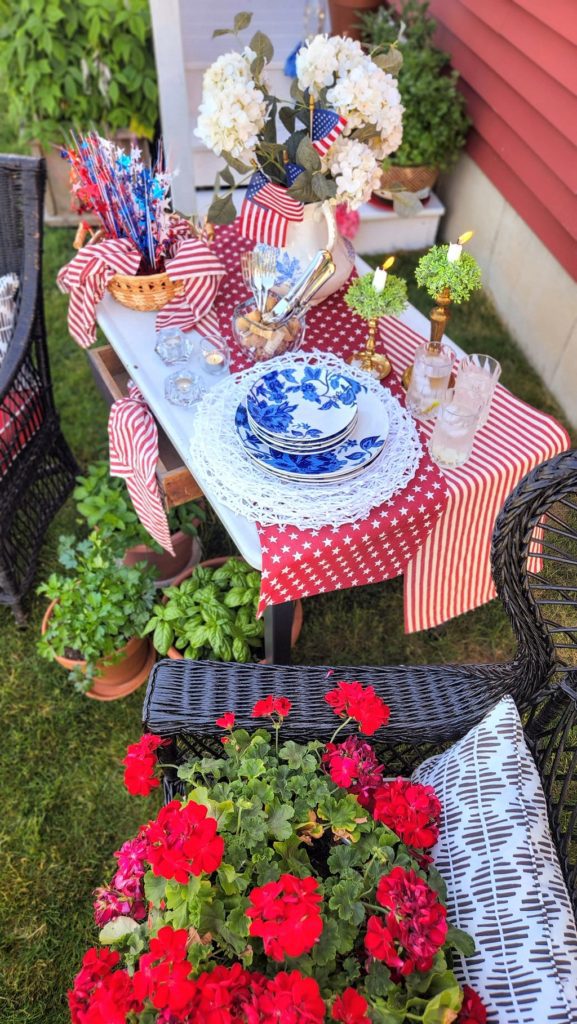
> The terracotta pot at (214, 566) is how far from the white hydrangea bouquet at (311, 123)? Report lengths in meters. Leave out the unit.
0.94
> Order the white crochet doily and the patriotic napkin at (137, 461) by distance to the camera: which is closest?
white crochet doily
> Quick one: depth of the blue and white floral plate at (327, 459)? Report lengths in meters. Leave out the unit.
1.64
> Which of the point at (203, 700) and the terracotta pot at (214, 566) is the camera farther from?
terracotta pot at (214, 566)
